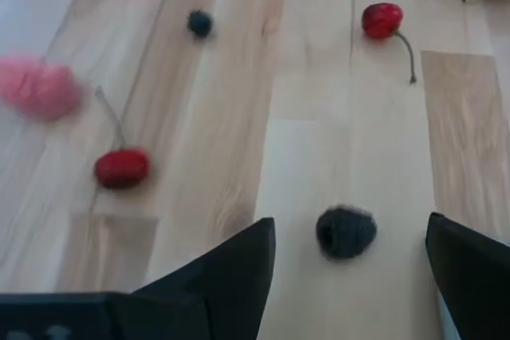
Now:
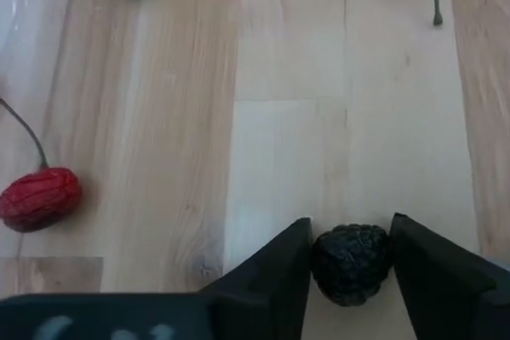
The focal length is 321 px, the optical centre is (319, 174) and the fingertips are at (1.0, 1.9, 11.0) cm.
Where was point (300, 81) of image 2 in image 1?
[316, 109]
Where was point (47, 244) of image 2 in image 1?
[115, 206]
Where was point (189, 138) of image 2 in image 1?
[233, 139]
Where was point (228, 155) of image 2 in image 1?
[262, 154]
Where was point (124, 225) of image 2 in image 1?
[177, 196]
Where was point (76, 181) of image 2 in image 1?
[146, 160]
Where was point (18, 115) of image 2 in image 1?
[108, 104]
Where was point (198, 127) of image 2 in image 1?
[240, 132]
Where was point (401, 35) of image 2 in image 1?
[388, 86]
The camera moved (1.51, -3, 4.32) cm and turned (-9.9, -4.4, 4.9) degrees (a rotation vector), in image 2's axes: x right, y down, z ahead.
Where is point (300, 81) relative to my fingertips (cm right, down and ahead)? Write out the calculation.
Match in image 1: (316, 109)
Lens distortion: small
Without the rotation = (316, 109) rotated by (9.9, 4.4, -4.9) degrees = (333, 48)
Disparity in x = 333 - 300 = 33 px
Pixels from centre = 333 - 319 = 14 px
Depth = (focal length × move right - pixels from centre × move ahead) / disparity = (321 × 1.51 - 14 × 4.32) / 33 = (484.71 - 60.48) / 33 = 424.23 / 33 = 12.9 cm
Right of the camera = (x - centre x) × depth / focal length = (300 - 319) × 12.9 / 321 = -0.8 cm
Down from the camera = (y - centre y) × depth / focal length = (81 - 174) × 12.9 / 321 = -3.7 cm
From the fingertips = (right, down, depth) - fingertips = (-0.8, -3.7, 12.9) - (1.0, 1.9, 11.0) = (-1.8, -5.6, 1.9) cm
Between the fingers? no
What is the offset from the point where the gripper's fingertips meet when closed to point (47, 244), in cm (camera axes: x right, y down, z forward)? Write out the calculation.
Match in image 1: (115, 206)
Lens distortion: small
Without the rotation = (115, 206) rotated by (9.9, 4.4, -4.9) degrees = (150, 166)
Disparity in x = 150 - 47 = 103 px
Pixels from centre = 150 - 319 = -169 px
Depth = (focal length × move right - pixels from centre × move ahead) / disparity = (321 × 1.51 - (-169) × 4.32) / 103 = (484.71 - (-730.08)) / 103 = 1214.79 / 103 = 11.8 cm
Right of the camera = (x - centre x) × depth / focal length = (47 - 319) × 11.8 / 321 = -10.0 cm
Down from the camera = (y - centre y) × depth / focal length = (244 - 174) × 11.8 / 321 = 2.6 cm
From the fingertips = (right, down, depth) - fingertips = (-10.0, 2.6, 11.8) - (1.0, 1.9, 11.0) = (-11.0, 0.7, 0.8) cm
Between the fingers? no
